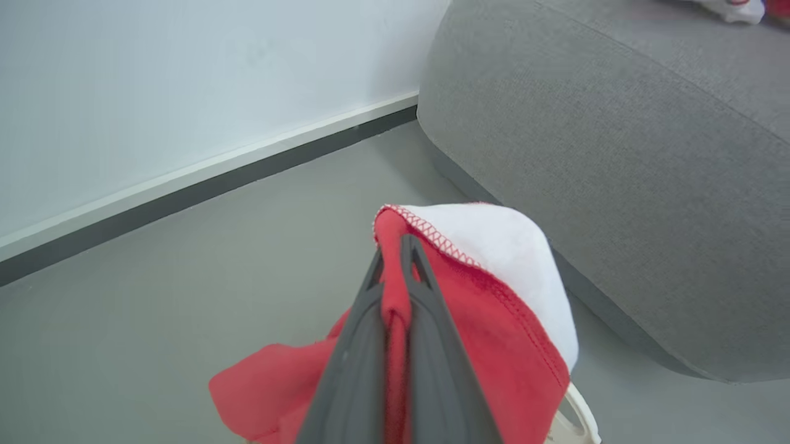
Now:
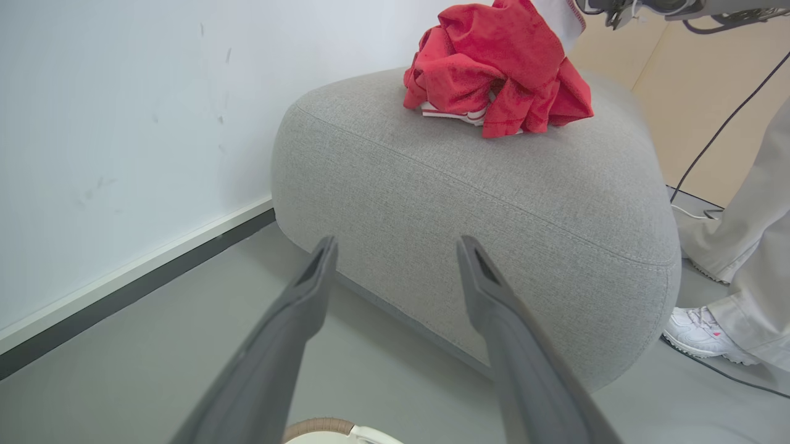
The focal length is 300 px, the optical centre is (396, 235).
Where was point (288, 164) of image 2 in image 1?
[457, 46]
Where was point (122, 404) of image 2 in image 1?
[264, 258]
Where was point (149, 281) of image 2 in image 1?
[292, 158]
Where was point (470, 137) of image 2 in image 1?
[719, 32]
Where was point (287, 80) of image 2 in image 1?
out of view
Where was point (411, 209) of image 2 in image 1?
[611, 115]
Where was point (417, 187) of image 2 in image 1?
[630, 86]
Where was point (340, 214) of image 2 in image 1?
[507, 113]
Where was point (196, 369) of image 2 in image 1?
[326, 245]
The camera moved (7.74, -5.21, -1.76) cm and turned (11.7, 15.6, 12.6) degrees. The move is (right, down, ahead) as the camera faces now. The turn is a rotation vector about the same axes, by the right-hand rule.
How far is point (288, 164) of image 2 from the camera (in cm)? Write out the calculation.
Match in image 1: (457, 46)
Lens distortion: small
Corrected for the turn = (457, 46) rotated by (-11.7, -15.6, -12.6) degrees = (341, 123)
Shift in x = 341 - 288 = 53 px
Pixels from centre = 341 - 396 = -55 px
Depth = (focal length * move right - pixels from centre * move ahead) / shift = (300 * 7.74 - (-55) * (-1.76)) / 53 = (2322 - 96.8) / 53 = 2225.2 / 53 = 42.0 cm
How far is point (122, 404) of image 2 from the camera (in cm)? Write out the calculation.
Match in image 1: (264, 258)
Lens distortion: too large to triangulate
Depth ~ 36.3 cm
